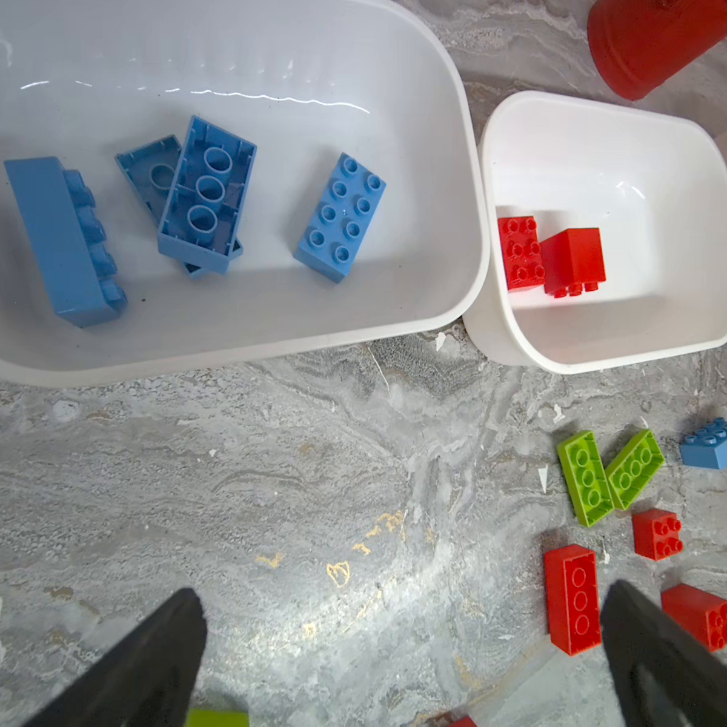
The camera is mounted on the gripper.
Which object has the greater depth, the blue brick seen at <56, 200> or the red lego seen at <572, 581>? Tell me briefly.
The red lego, I'd say.
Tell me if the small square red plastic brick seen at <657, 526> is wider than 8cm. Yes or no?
no
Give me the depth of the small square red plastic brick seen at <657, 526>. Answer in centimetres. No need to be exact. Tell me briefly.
Approximately 33cm.
